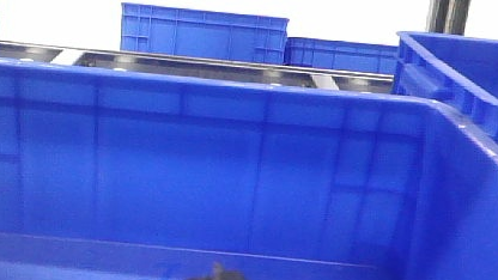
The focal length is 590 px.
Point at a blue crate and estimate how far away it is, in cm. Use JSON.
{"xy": [151, 29], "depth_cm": 152.5}
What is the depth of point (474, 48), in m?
0.78
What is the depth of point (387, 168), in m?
0.50
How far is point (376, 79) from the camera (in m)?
1.16
